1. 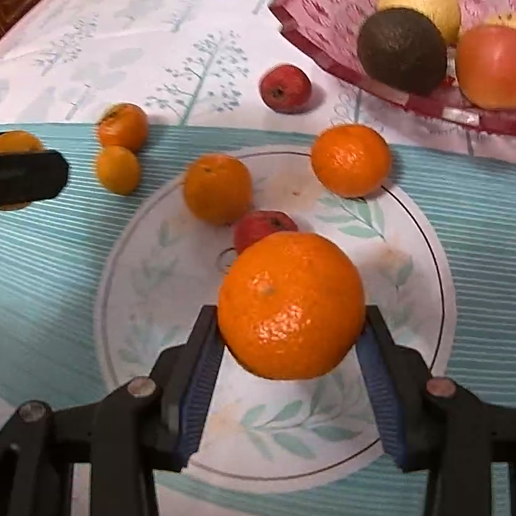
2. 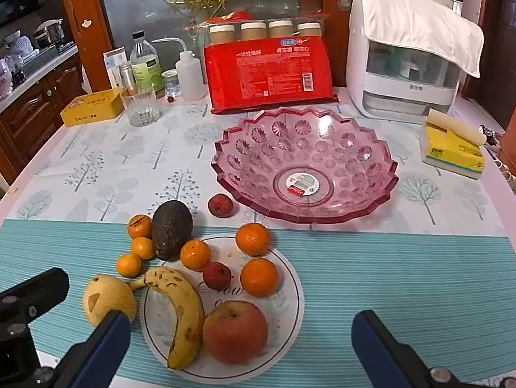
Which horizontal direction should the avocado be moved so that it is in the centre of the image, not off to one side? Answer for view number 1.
left

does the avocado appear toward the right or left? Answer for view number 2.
left

